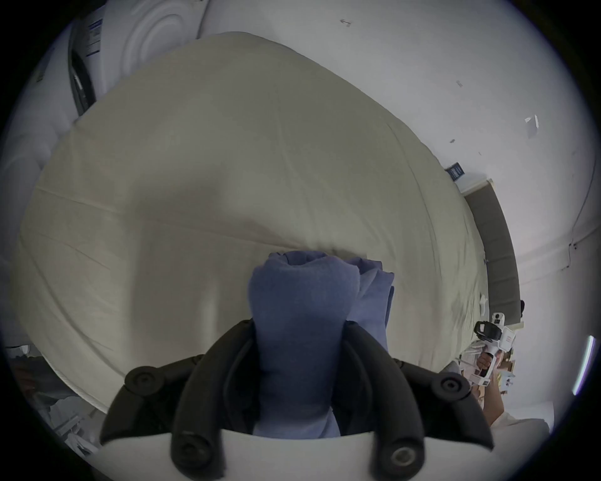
Depth of point 220,290 from the viewer?
Answer: 16.4 cm
Depth of point 383,251 from the viewer?
Answer: 28.8 cm
Depth of point 276,116 from the viewer?
Answer: 26.8 cm
Depth of point 455,238 from the viewer?
Answer: 56.2 cm
Depth of point 169,281 from the viewer?
Answer: 14.1 cm
Depth of point 323,130 from the viewer?
Answer: 31.4 cm
Along the viewing direction, how far away is point 176,372?
Answer: 5.1 cm
